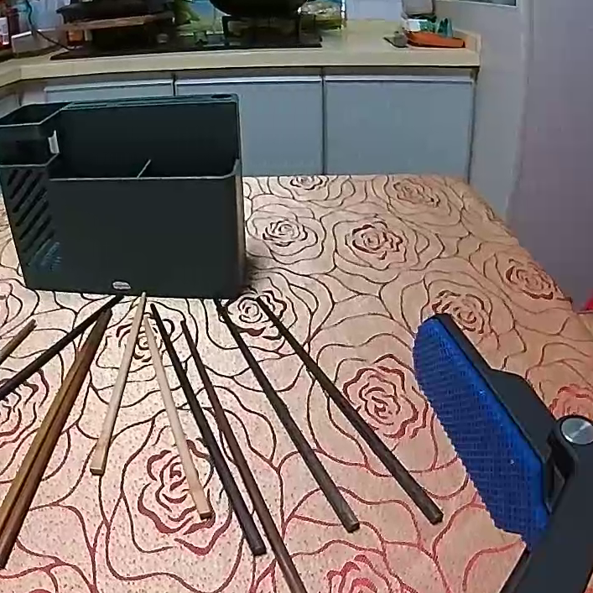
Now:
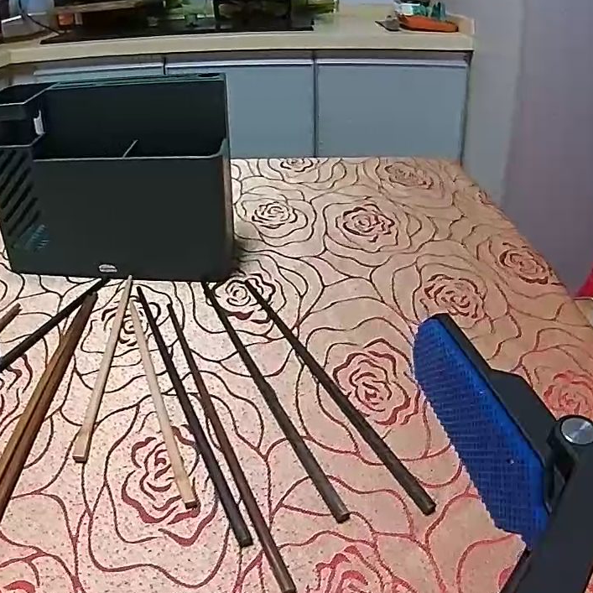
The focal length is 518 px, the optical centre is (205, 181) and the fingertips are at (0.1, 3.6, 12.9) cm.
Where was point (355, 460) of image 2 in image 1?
[364, 473]
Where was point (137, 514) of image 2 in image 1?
[154, 525]
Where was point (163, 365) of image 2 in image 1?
[178, 380]
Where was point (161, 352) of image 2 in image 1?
[175, 368]
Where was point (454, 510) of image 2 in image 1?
[460, 519]
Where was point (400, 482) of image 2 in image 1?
[408, 492]
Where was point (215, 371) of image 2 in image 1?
[229, 387]
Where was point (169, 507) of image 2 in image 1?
[185, 518]
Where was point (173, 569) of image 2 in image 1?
[188, 578]
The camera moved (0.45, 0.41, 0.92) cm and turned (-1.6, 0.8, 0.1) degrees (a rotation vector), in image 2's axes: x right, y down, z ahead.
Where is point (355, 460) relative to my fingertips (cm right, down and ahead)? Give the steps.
Match in image 1: (364, 473)
Lens distortion: too large to triangulate
Depth by eye: about 25.1 cm
Right of the camera: about 8.4 cm
Down from the camera: about 15.7 cm
From the fingertips = (right, down, depth) - fingertips = (8.4, 15.7, 25.1) - (0.1, 3.6, 12.9) = (8.3, 12.1, 12.2) cm
Between the fingers? no
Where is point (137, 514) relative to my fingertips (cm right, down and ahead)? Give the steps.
Match in image 1: (154, 525)
Lens distortion: too large to triangulate
Depth by eye: about 22.8 cm
Right of the camera: about -3.5 cm
Down from the camera: about 17.4 cm
From the fingertips = (right, down, depth) - fingertips = (-3.5, 17.4, 22.8) - (0.1, 3.6, 12.9) = (-3.6, 13.8, 9.9) cm
Between the fingers? no
